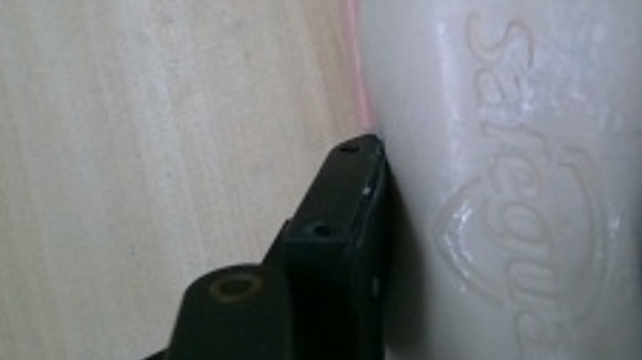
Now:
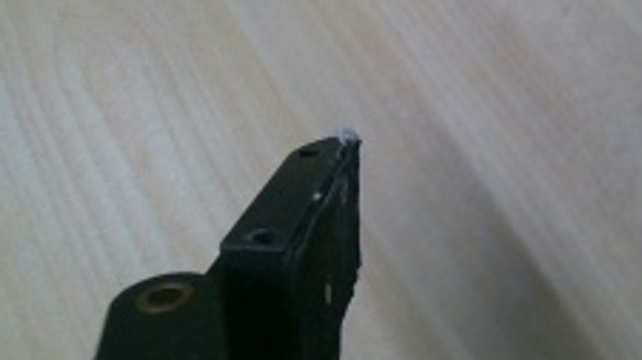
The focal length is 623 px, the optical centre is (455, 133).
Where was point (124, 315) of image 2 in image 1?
on the gripper
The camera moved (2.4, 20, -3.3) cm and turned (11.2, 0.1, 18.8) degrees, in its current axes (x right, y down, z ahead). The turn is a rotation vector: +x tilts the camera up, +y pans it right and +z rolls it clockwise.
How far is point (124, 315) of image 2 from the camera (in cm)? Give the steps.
Same point in image 1: it moves with the camera, so can't triangulate
Estimated depth ≈ 6.3 cm
